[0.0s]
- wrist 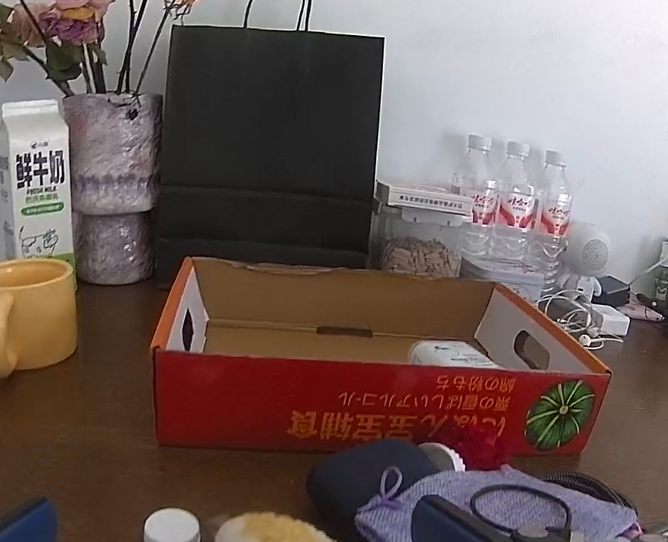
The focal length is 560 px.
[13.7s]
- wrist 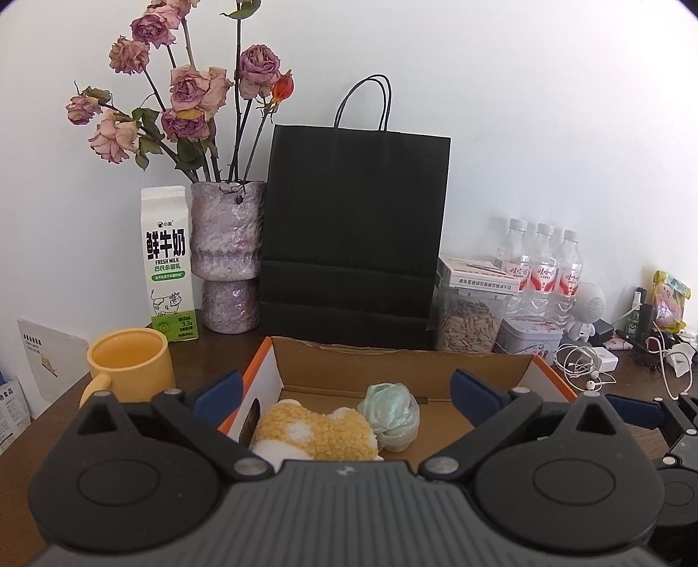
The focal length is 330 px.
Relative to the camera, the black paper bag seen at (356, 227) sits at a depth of 44.8 centimetres.
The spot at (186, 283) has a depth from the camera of 44.0 centimetres.
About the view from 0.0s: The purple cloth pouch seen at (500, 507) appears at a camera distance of 25.9 centimetres.
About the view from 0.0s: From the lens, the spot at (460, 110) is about 77.5 centimetres away.
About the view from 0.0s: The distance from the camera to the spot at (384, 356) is 53.9 centimetres.
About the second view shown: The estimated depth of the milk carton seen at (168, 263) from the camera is 41.5 centimetres.
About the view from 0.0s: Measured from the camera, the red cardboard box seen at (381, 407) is 35.3 centimetres away.
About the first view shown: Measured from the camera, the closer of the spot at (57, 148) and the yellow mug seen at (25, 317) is the yellow mug seen at (25, 317).
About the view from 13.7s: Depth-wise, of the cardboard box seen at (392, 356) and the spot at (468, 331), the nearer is the cardboard box seen at (392, 356).
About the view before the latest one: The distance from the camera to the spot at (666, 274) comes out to 84.3 centimetres.
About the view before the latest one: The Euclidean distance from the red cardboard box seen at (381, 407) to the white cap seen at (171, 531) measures 15.6 centimetres.
